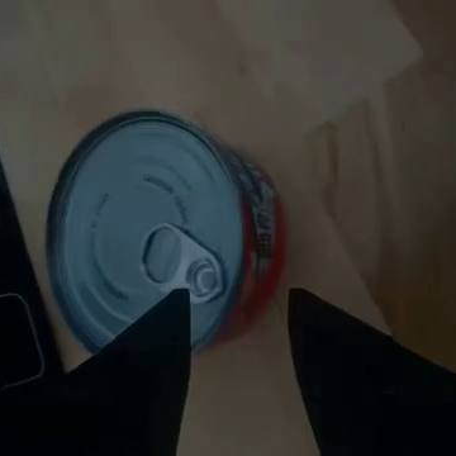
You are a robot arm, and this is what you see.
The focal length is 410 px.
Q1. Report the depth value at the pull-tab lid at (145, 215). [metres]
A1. 0.126 m, roughly.

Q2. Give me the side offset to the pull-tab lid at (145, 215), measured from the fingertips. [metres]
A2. 0.029 m left.

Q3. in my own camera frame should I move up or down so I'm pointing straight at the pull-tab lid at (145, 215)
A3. Direction: up.

